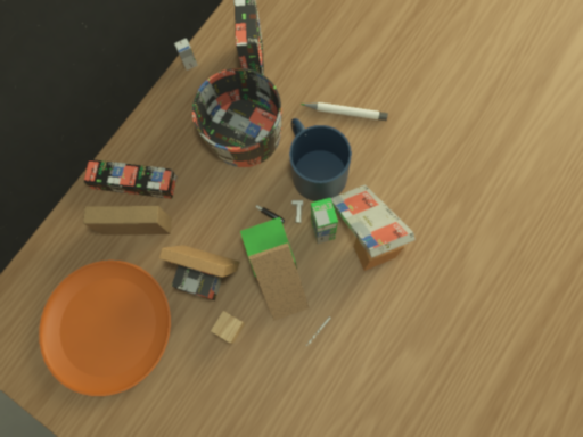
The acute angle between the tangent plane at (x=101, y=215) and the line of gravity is 90°.
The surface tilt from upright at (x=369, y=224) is 42°.
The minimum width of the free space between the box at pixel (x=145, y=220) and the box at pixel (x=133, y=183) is 0.03 m.
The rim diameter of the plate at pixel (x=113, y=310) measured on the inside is 0.18 m.
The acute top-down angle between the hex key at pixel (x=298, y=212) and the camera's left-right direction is 87°.
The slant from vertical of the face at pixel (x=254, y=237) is 90°.
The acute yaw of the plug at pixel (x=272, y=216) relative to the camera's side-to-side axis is 31°.
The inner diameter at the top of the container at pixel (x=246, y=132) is 0.12 m.
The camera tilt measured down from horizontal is 75°.
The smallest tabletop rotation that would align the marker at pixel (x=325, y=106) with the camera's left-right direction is 11°.
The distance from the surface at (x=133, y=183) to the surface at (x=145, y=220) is 0.08 m.
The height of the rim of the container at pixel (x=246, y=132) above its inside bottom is 0.08 m.
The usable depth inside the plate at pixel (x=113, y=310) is 0.01 m.
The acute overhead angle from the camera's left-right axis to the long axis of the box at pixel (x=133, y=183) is 8°.
